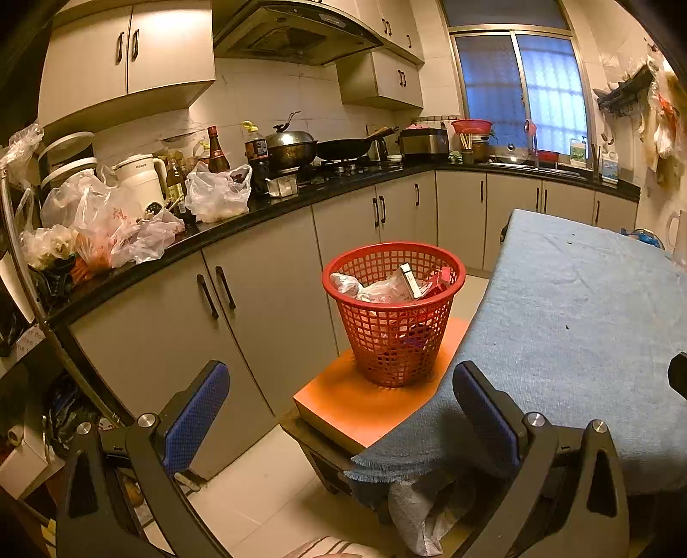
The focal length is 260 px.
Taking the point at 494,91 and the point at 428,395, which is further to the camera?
the point at 494,91

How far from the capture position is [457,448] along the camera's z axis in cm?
17.2

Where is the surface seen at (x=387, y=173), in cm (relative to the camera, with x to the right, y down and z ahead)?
(20.9, -51.6, 112.4)

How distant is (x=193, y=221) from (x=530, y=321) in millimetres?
837

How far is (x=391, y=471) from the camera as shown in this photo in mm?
190

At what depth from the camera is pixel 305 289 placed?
899 mm

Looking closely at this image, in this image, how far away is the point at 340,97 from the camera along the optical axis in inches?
58.47

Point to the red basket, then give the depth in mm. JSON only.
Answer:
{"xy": [394, 313], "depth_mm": 311}

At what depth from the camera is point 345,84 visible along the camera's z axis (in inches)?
55.70

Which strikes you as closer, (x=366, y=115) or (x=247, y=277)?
(x=247, y=277)

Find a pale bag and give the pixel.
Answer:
(412,515)

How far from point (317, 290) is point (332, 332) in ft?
0.726

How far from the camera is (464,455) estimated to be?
0.165 meters

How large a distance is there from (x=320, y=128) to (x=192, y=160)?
0.906 metres

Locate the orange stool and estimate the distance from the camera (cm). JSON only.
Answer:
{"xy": [365, 399], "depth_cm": 39.4}

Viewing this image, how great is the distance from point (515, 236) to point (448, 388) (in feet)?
1.381

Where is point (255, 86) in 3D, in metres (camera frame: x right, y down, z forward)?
(-0.444, -1.029, 1.026)

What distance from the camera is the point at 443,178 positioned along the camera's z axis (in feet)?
5.105

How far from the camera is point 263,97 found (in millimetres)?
1084

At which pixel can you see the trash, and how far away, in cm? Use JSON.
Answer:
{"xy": [387, 288], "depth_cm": 37.8}
